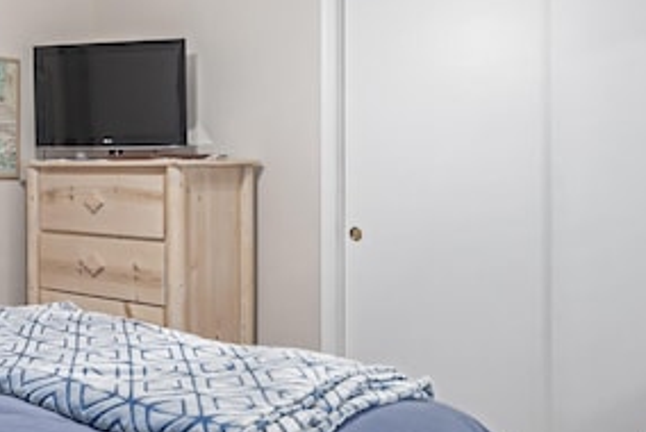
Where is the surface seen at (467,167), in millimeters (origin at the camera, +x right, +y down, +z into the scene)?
(537, -188, 2954)

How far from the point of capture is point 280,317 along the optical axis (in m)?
3.43

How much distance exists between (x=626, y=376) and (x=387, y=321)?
0.91 m

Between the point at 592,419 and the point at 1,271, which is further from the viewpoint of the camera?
the point at 1,271

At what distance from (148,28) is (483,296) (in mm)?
2077

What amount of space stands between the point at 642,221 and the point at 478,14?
94cm

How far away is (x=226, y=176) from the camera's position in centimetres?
332

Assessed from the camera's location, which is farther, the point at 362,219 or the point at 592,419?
the point at 362,219

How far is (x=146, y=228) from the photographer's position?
309cm

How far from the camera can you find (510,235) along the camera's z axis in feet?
9.47

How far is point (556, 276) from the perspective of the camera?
2.76m

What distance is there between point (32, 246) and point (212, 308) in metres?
0.92

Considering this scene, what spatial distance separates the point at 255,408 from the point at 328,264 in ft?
6.51

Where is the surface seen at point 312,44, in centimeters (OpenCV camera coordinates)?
(-5, -73, 325)

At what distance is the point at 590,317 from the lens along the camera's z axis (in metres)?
2.71

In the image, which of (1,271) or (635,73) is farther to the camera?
(1,271)

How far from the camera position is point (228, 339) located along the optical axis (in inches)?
132

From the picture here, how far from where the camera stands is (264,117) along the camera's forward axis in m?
3.41

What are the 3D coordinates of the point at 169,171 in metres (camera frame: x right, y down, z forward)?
(-0.61, -0.18, 3.01)

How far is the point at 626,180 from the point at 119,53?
7.13ft

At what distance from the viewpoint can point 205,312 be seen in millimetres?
3199
